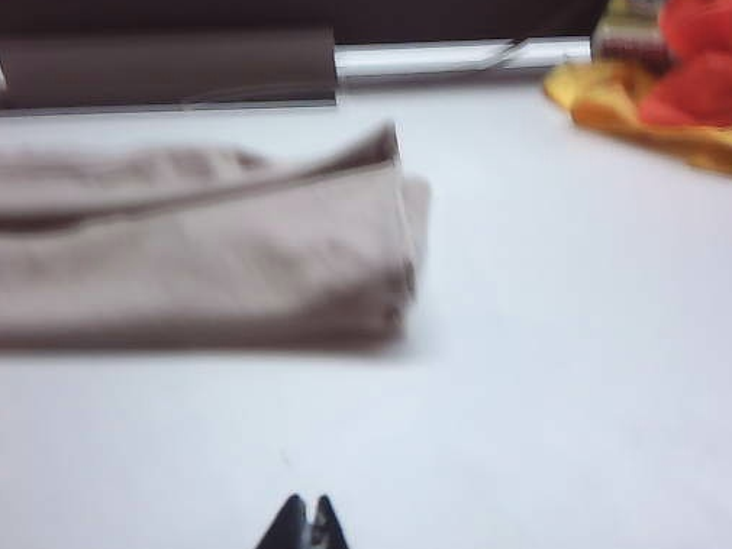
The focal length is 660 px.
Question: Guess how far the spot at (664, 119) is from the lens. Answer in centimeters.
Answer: ~57.7 cm

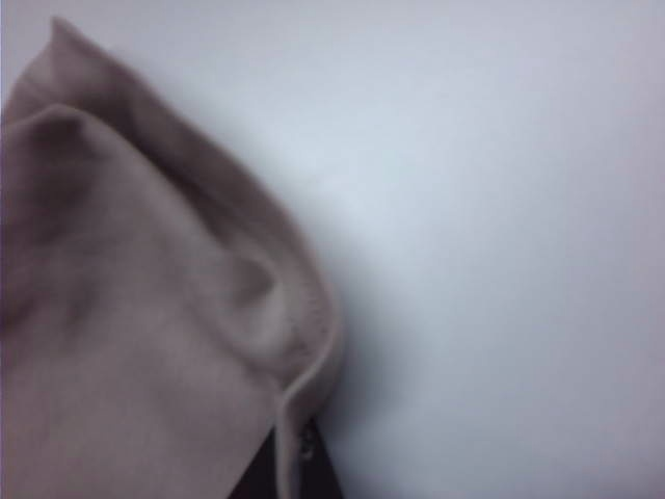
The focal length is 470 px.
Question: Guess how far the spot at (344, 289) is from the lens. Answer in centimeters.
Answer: ~11.1 cm

